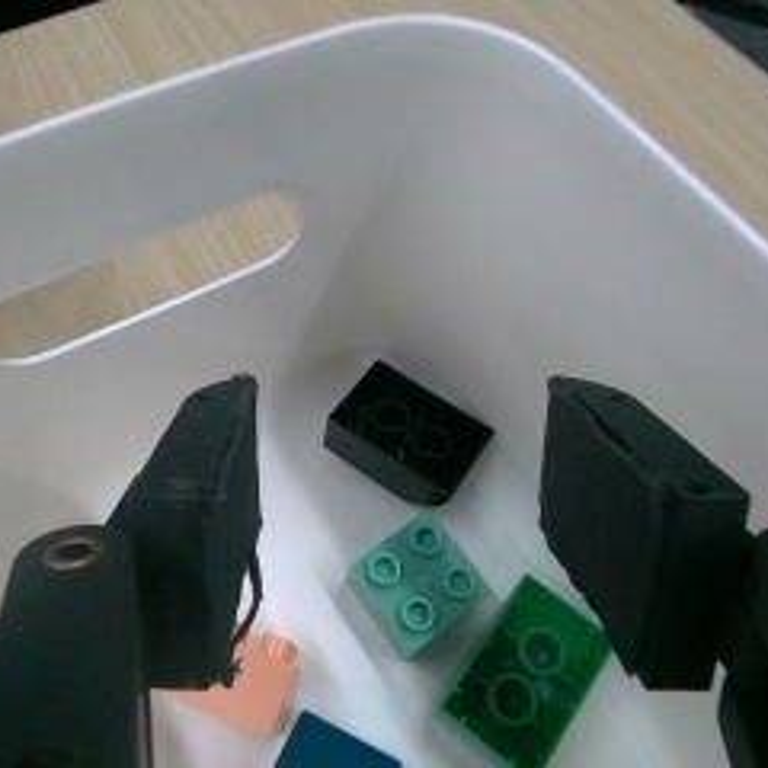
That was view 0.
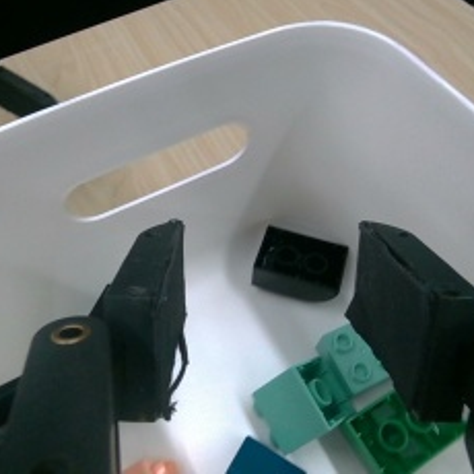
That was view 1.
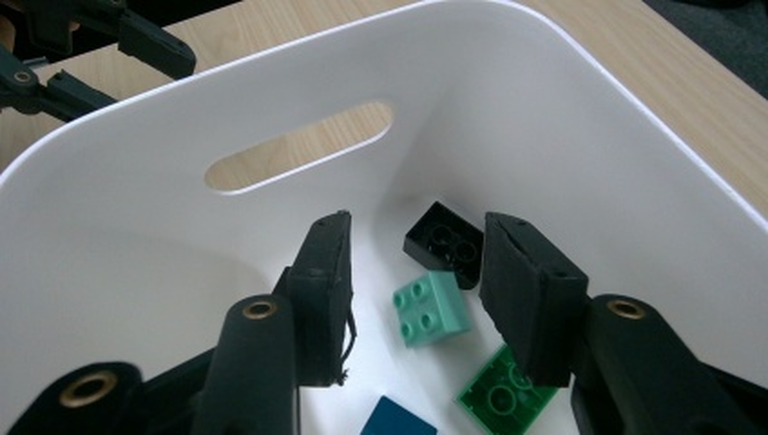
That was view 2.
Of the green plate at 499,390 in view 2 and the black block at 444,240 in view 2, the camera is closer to the green plate.
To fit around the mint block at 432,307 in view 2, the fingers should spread 1.4 in.
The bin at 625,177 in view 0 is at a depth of 5.2 in.
